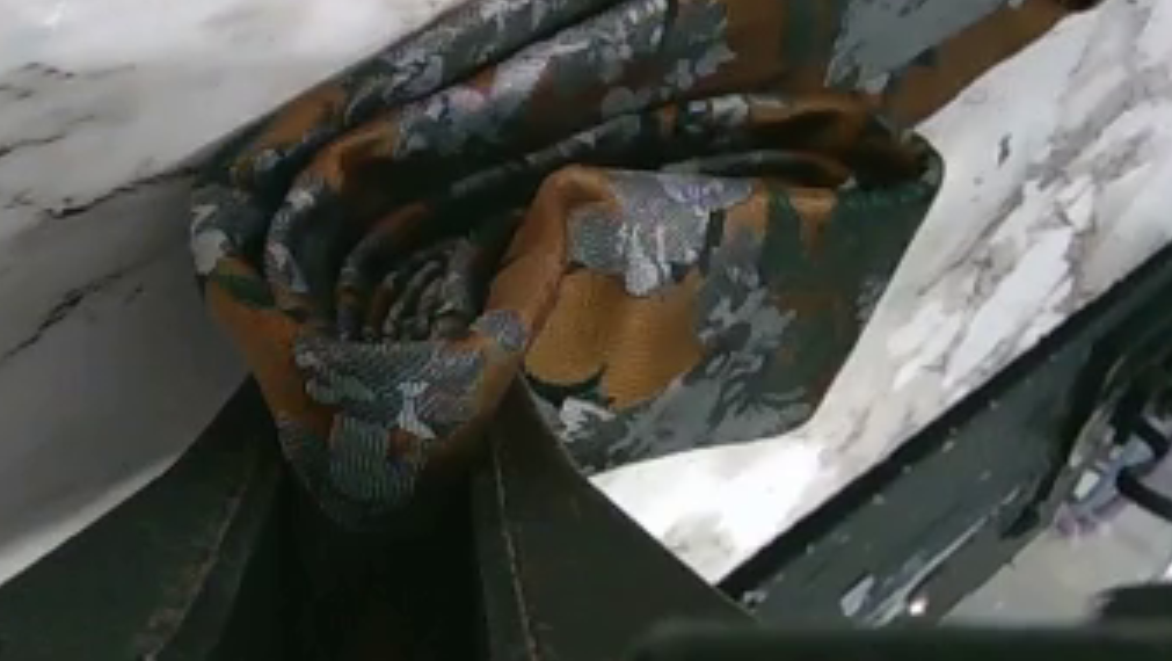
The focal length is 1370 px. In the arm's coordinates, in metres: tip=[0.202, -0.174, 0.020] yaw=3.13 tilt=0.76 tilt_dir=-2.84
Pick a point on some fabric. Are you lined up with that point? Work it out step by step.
Fabric: pixel (631, 189)
Where the gripper would land if it went straight down: (324, 332)
Gap right in the image ~ 0.023 m
Gap up in the image ~ 0.023 m
Image right, in the arm's axes = (cos(yaw), sin(yaw)) = (cos(3.13), sin(3.13)) = (-1.000, 0.012)
Image up, in the arm's axes = (-sin(yaw), cos(yaw)) = (-0.012, -1.000)
Move = gap right * image right + gap up * image up = 0.023 * (-1.000, 0.012) + 0.023 * (-0.012, -1.000) = (-0.023, -0.023) m
Target = tip + move = (0.202, -0.174) + (-0.023, -0.023) = (0.179, -0.197) m
Distance to move = sqrt((-0.023)**2 + (-0.023)**2) = 0.033 m
Lined up (within 0.02 m)? 0.033 >= 0.02, so no
